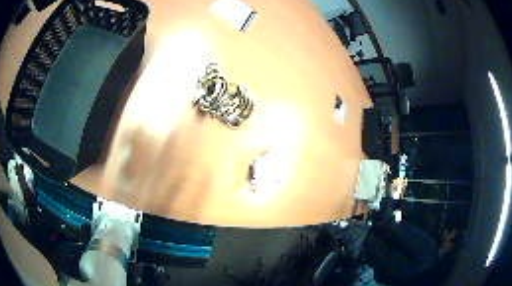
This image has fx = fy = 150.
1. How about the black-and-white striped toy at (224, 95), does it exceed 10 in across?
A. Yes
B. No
B. No
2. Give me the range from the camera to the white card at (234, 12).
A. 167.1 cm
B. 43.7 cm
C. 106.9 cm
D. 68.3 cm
B. 43.7 cm
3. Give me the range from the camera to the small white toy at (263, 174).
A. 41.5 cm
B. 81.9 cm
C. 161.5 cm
A. 41.5 cm
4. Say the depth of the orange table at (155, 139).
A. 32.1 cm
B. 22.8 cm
A. 32.1 cm
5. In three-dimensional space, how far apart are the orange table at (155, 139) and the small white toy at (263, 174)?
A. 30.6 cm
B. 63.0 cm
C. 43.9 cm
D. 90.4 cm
A. 30.6 cm
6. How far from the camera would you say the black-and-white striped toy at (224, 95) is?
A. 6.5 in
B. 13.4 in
B. 13.4 in
